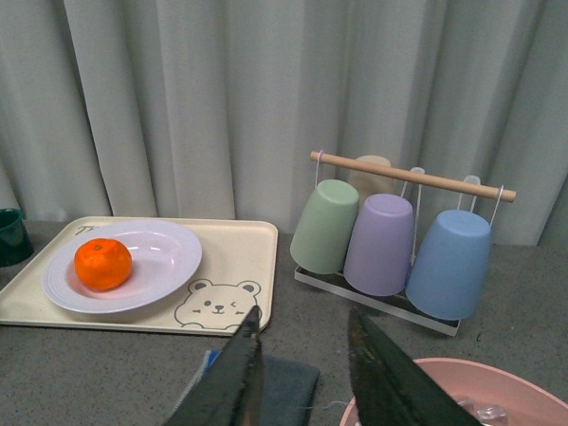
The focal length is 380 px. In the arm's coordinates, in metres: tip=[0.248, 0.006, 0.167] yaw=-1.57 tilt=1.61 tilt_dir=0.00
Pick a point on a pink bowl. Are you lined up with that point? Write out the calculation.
Pink bowl: at (535, 413)
Where the gripper would land, going straight down: below the image
Gap right in the image ≈ 0.195 m
Gap up in the image ≈ 0.113 m
Image right, in the arm's axes = (cos(yaw), sin(yaw)) = (cos(-1.57), sin(-1.57)) = (0.001, -1.000)
Image up, in the arm's axes = (-sin(yaw), cos(yaw)) = (1.000, 0.001)
Move = gap right · image right + gap up · image up = 0.195 · (0.001, -1.000) + 0.113 · (1.000, 0.001) = (0.113, -0.195) m
Target = tip + move = (0.248, 0.006) + (0.113, -0.195) = (0.361, -0.189) m
Distance to move = √(0.113² + (-0.195)²) = 0.225 m
Lined up (within 0.02 m)? 0.225 ≥ 0.02, so no
